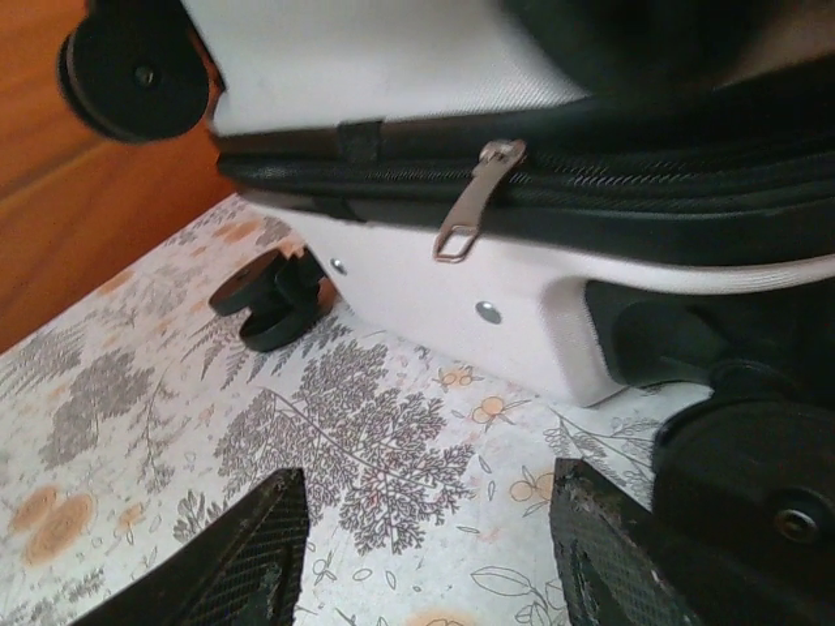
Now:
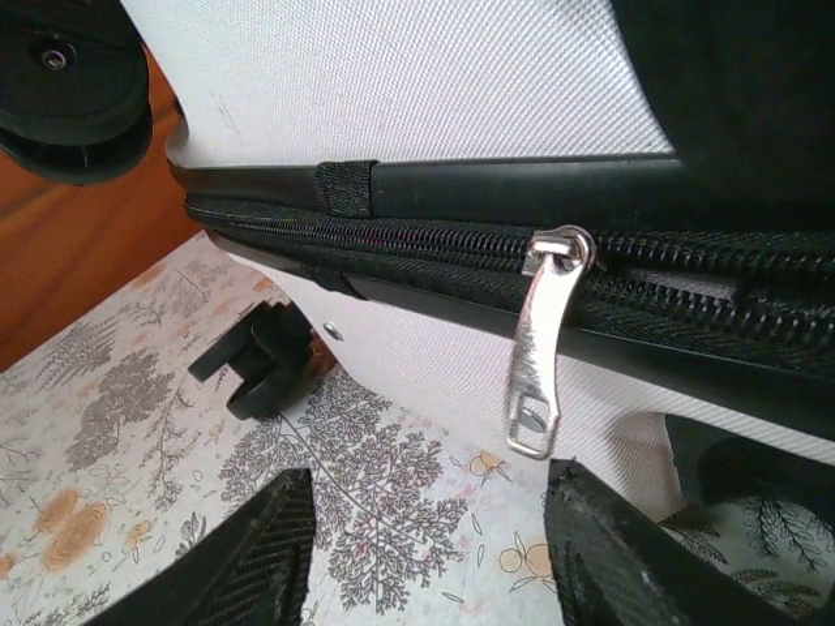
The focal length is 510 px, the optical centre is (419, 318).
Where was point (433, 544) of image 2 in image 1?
[444, 487]
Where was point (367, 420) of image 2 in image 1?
[364, 388]
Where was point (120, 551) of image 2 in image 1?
[112, 535]
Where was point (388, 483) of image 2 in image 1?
[392, 440]
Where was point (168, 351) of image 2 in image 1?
[145, 349]
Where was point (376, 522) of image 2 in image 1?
[384, 475]
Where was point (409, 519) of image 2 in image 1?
[417, 469]
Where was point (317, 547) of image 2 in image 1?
[326, 504]
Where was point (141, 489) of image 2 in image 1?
[129, 476]
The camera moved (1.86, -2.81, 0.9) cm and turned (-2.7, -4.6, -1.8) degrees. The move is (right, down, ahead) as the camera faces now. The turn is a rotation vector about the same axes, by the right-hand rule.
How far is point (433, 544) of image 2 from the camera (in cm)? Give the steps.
Same point in image 1: (444, 487)
Lens distortion: small
Without the rotation = (444, 487) rotated by (2.7, 4.6, 1.8) degrees = (480, 463)
Disparity in y = 463 − 544 = -81 px
Pixels from centre = 463 − 318 = 145 px
Depth = (focal length × move down − pixels from centre × move ahead) ÷ disparity = (510 × (-2.81) − 145 × 0.9) ÷ (-81) = (-1433.1 − 130.5) ÷ (-81) = -1563.6 ÷ (-81) = 19.3 cm
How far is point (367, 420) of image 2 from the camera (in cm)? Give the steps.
Same point in image 1: (364, 388)
Lens distortion: small
Without the rotation = (364, 388) rotated by (2.7, 4.6, 1.8) degrees = (404, 362)
Disparity in y = 362 − 420 = -58 px
Pixels from centre = 362 − 318 = 44 px
Depth = (focal length × move down − pixels from centre × move ahead) ÷ disparity = (510 × (-2.81) − 44 × 0.9) ÷ (-58) = (-1433.1 − 39.6) ÷ (-58) = -1472.7 ÷ (-58) = 25.4 cm
